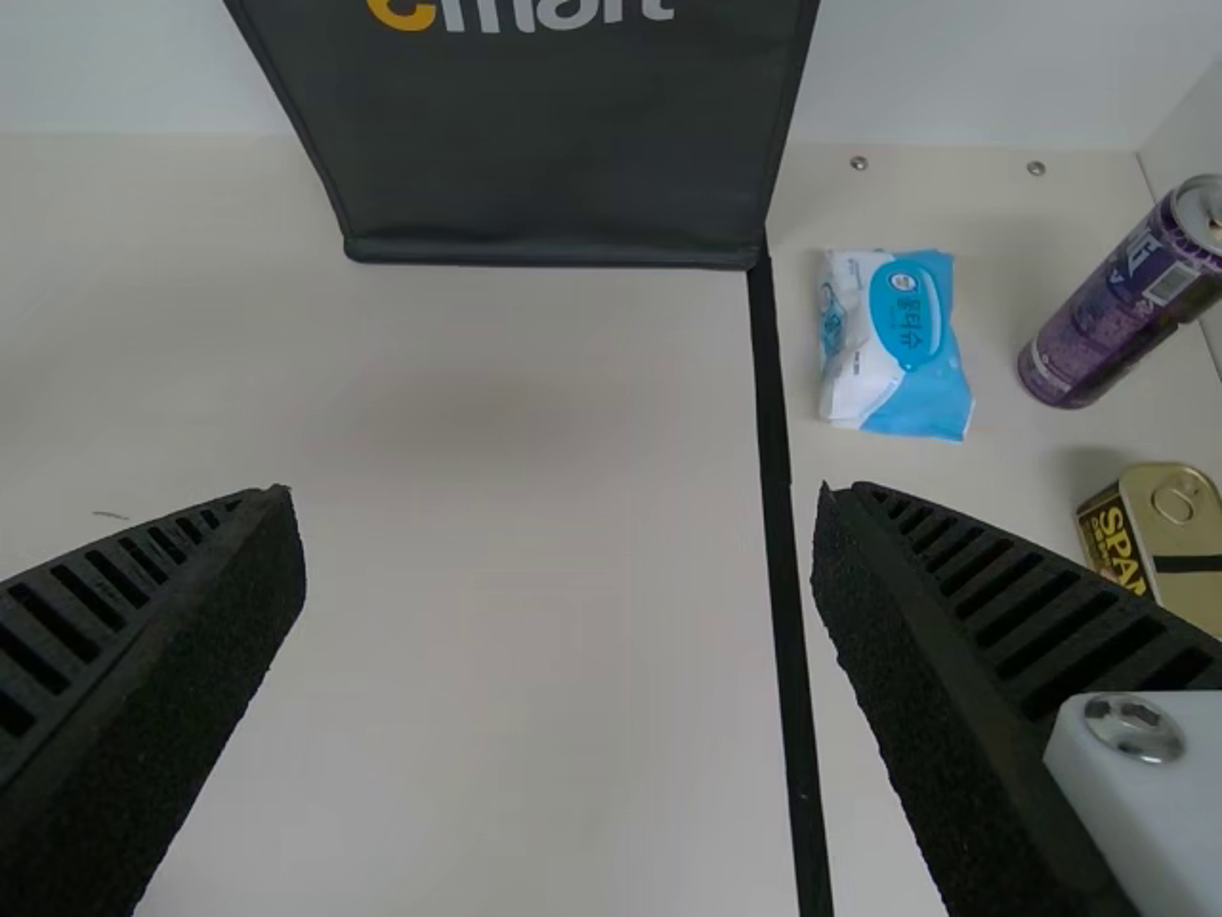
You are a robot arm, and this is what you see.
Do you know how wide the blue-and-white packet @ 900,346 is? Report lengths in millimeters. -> about 88 mm
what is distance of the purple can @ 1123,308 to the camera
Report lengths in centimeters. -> about 41.2 cm
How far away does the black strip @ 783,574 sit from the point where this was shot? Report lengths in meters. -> about 0.447 m
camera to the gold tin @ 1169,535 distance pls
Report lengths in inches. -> about 16.2 in
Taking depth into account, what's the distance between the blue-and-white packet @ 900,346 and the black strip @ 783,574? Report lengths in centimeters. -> about 15.3 cm
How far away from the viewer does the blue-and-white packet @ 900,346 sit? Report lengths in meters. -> about 0.449 m
